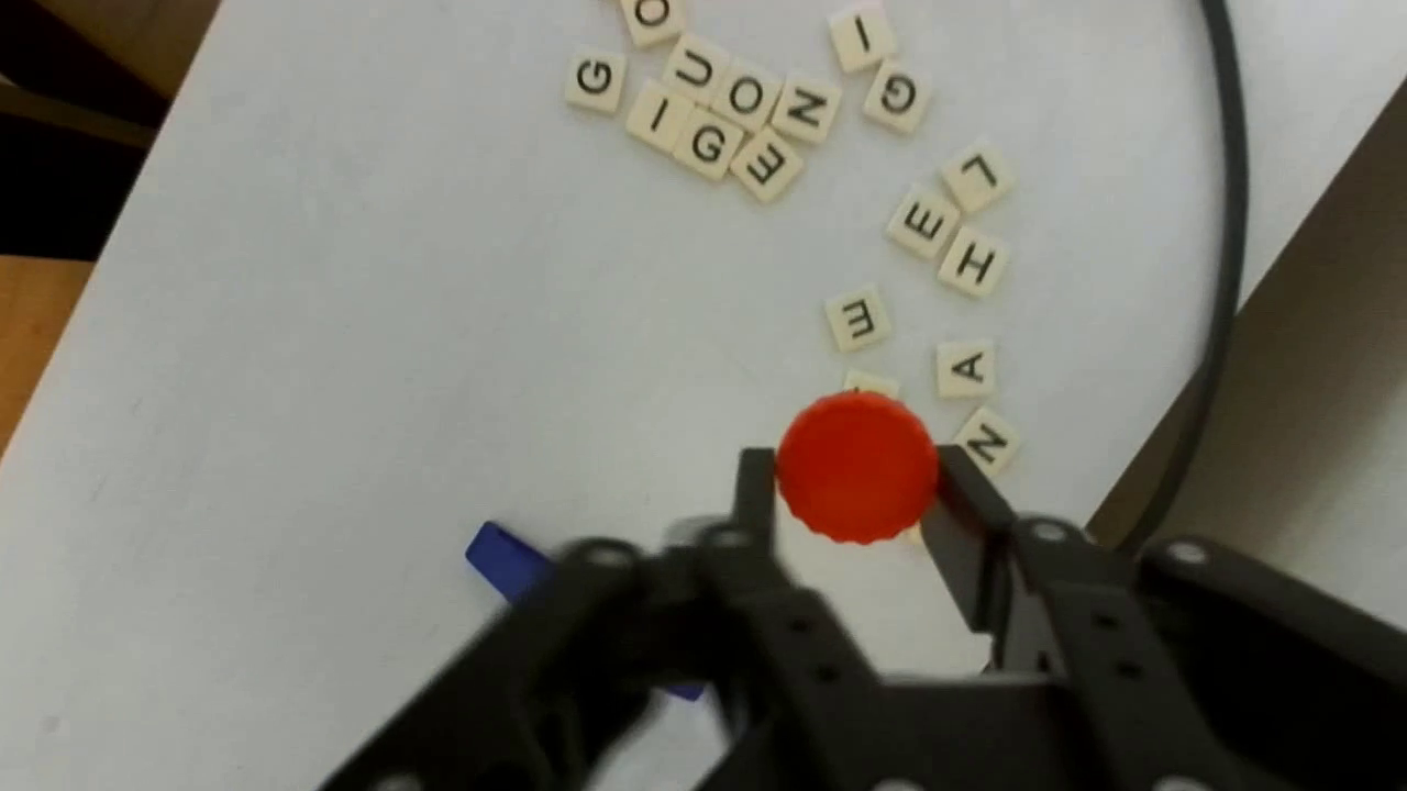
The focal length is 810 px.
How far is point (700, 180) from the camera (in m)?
0.276
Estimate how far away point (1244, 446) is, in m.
0.332
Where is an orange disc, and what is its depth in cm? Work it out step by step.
Pixel: (857, 454)
Opposite edges: (857, 392), (857, 542)
Size in pixels = 542 - 392 = 150 px
Physical size ≈ 3.0 cm
Depth = focal length * physical size / size in pixels = 810 * 3.0 / 150 = 16.2 cm
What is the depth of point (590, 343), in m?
0.286
